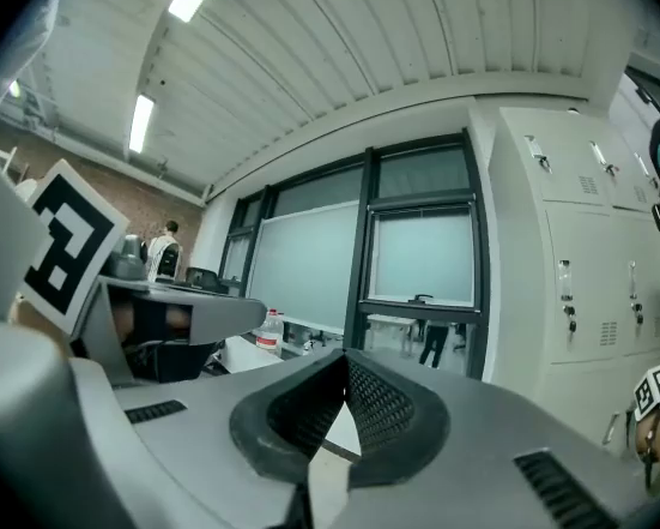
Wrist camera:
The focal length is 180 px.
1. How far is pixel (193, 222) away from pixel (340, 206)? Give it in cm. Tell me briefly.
328 cm or so.
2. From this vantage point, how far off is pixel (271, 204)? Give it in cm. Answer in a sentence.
The depth is 254 cm.
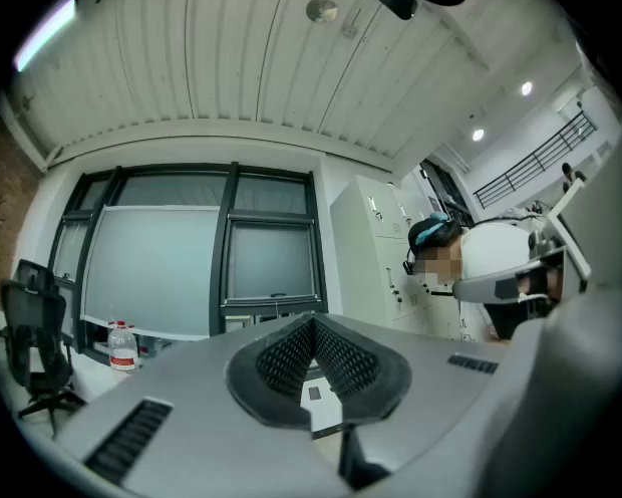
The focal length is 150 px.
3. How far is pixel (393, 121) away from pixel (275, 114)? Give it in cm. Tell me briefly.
142 cm or so.
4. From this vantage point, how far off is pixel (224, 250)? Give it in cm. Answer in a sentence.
The depth is 118 cm.
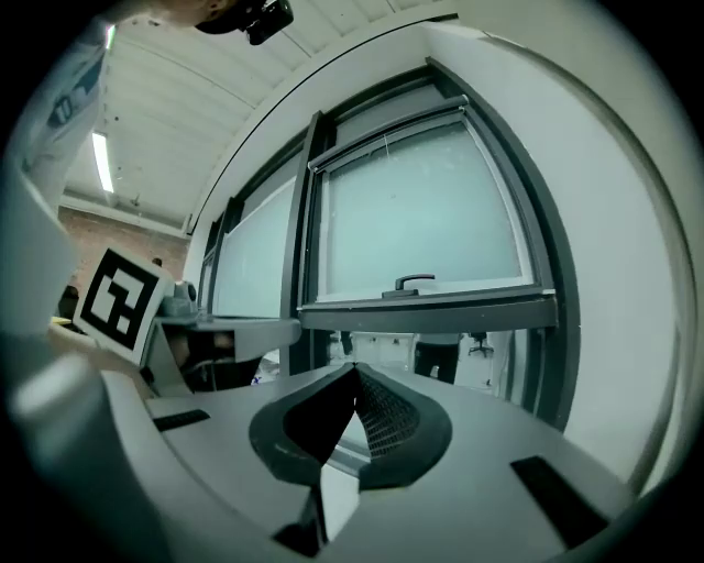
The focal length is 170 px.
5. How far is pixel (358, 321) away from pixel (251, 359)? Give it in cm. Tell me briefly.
42 cm or so.
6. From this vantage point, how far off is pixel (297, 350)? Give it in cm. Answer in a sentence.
The depth is 64 cm.
